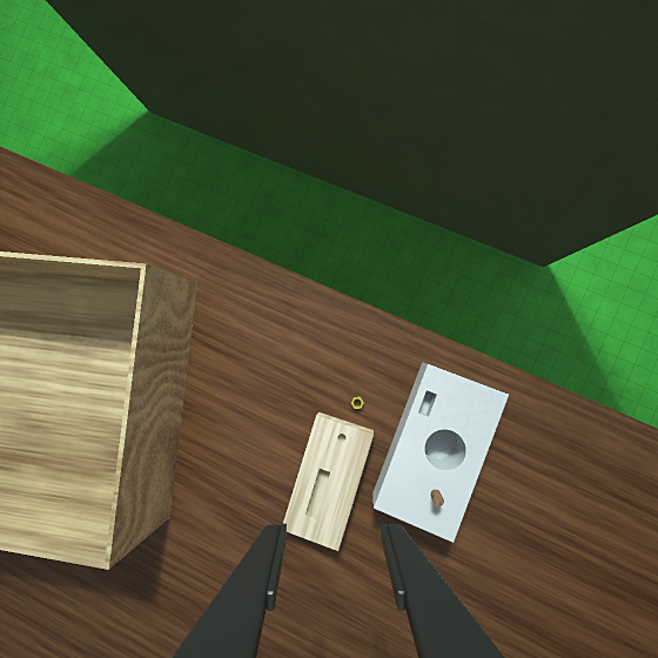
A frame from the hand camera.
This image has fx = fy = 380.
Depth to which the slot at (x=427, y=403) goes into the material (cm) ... 1.3
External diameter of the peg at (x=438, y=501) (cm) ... 0.8
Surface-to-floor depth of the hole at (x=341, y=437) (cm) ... 0.6
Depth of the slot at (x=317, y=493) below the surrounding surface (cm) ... 0.9
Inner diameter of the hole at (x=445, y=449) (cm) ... 3.1
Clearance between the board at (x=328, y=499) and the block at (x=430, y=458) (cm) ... 1.5
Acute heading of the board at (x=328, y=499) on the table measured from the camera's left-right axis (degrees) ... 73
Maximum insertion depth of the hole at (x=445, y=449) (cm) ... 3.0
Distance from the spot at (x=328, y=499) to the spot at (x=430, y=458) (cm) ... 9.1
